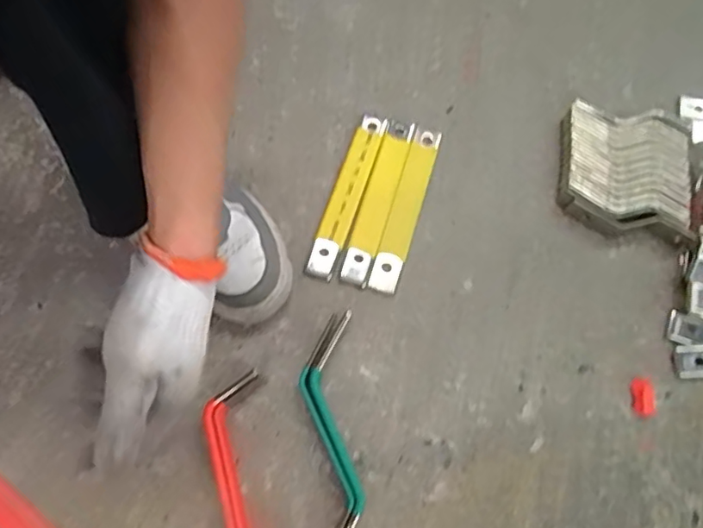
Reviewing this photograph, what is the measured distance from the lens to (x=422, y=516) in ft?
1.614

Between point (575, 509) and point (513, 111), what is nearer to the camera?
point (575, 509)

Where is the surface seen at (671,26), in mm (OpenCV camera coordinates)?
(433, -321, 748)

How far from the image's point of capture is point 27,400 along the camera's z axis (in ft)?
1.682

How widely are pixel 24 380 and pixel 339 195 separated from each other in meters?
0.349

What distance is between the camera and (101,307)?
53.5 cm

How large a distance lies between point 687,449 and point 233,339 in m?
0.438

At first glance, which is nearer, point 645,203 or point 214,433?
point 214,433

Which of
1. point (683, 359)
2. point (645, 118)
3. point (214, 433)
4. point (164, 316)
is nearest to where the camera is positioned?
point (164, 316)

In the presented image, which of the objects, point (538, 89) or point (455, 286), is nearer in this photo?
point (455, 286)

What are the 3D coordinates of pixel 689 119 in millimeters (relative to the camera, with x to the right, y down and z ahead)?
(380, -162, 621)

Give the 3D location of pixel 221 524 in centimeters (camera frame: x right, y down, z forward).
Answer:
(-11.4, 23.0, 48.7)

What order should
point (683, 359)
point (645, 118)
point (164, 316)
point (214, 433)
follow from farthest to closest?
1. point (645, 118)
2. point (683, 359)
3. point (214, 433)
4. point (164, 316)

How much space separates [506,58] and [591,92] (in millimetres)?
117

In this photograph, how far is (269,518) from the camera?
491 mm

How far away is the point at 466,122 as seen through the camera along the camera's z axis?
1.965 ft

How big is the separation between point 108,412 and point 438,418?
302mm

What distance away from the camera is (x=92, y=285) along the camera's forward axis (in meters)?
0.544

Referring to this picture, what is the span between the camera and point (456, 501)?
496mm

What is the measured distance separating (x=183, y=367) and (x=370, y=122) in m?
0.347

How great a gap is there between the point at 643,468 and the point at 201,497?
0.405 m

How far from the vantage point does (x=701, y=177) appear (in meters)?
0.580

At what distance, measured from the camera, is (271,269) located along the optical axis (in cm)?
51.0
